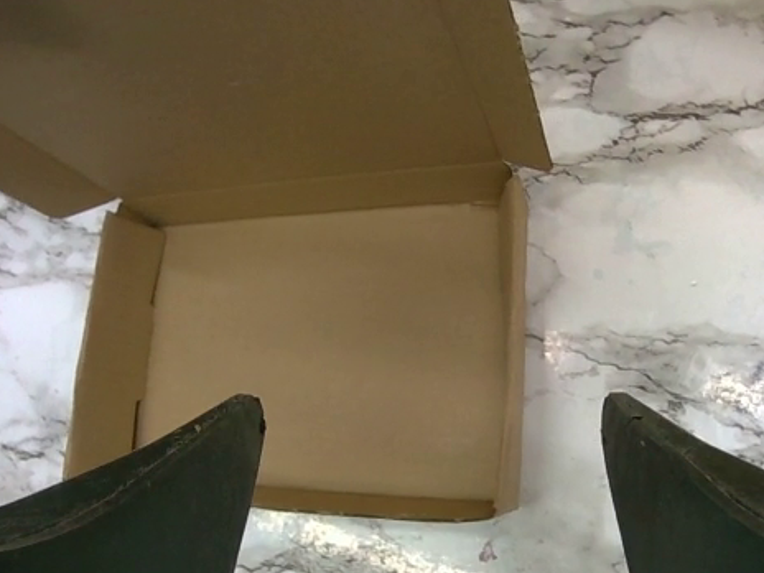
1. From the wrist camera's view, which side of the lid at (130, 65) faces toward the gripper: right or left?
right
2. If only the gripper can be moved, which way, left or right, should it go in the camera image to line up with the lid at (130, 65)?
left
